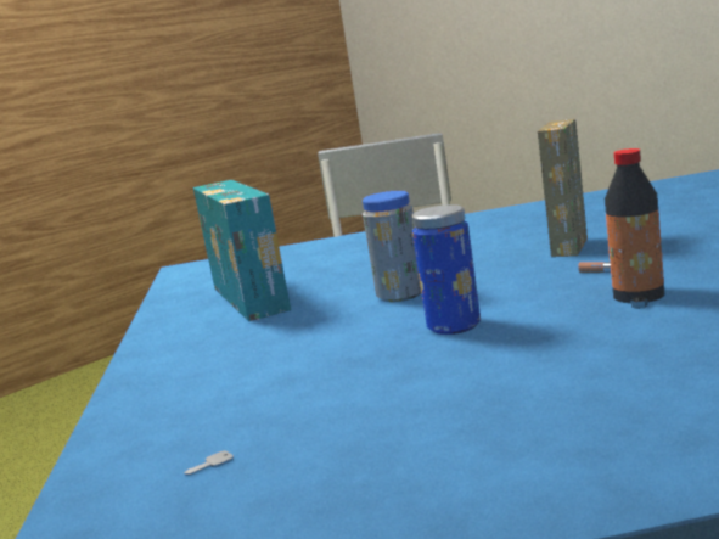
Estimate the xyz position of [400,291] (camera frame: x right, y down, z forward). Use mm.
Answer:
(55, 29, 1167)

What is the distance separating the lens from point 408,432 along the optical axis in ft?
2.595

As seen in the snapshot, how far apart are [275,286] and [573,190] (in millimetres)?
440

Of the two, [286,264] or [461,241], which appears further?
[286,264]

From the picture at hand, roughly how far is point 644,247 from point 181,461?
559 millimetres

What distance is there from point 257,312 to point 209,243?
0.187m

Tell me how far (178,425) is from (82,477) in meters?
0.112

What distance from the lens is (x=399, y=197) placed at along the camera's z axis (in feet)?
3.756

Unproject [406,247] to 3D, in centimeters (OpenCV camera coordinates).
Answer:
(6.2, -2.9, 115.7)

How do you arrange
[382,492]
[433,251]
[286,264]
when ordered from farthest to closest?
1. [286,264]
2. [433,251]
3. [382,492]

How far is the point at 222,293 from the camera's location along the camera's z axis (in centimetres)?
134.4

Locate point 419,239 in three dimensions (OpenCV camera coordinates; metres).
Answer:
(0.068, -0.035, 0.998)

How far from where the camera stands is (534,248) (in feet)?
4.345

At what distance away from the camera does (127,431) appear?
0.903 m

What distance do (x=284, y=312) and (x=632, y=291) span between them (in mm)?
468

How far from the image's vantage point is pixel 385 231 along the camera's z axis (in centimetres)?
114.7

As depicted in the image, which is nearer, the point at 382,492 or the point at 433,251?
the point at 382,492

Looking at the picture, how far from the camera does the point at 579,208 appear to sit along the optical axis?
1277mm

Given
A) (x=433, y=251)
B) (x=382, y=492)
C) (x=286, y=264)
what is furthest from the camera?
(x=286, y=264)

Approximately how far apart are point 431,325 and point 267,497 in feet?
1.192

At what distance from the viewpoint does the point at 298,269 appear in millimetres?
1437

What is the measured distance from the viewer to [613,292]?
1.042 metres
